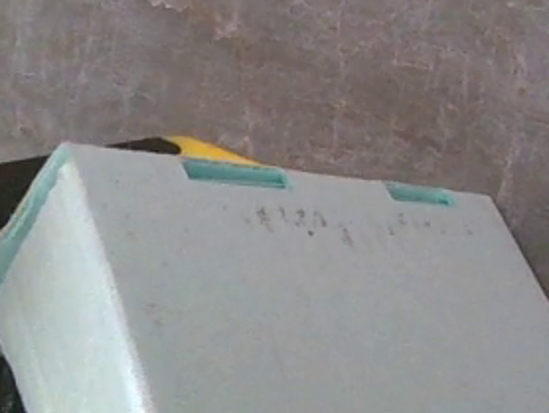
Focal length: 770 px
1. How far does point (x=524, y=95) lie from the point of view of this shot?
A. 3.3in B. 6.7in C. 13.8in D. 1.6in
B
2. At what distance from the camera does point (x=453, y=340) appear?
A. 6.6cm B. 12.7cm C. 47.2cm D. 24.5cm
B
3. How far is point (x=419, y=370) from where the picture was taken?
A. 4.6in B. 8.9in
A
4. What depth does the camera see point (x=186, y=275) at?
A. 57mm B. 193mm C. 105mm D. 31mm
C
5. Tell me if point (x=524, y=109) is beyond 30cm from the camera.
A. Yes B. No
B
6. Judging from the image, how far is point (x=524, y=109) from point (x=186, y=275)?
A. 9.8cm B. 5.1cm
A
